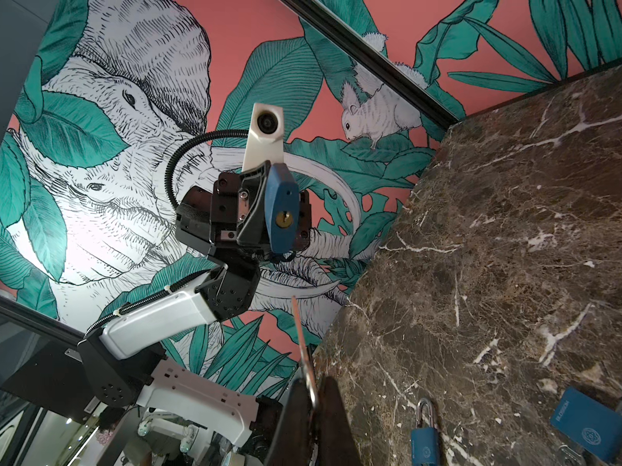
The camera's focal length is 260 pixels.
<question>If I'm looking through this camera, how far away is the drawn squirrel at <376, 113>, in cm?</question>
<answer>72.9 centimeters</answer>
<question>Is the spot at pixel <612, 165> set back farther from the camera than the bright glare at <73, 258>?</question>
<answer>no</answer>
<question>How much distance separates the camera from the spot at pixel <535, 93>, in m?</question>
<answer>0.477 meters</answer>
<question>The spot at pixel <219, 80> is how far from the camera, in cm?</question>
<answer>67.1 centimeters</answer>
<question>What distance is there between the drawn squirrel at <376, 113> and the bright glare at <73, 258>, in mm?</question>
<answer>898 millimeters</answer>
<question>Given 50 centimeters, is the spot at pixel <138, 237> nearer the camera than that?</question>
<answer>no</answer>
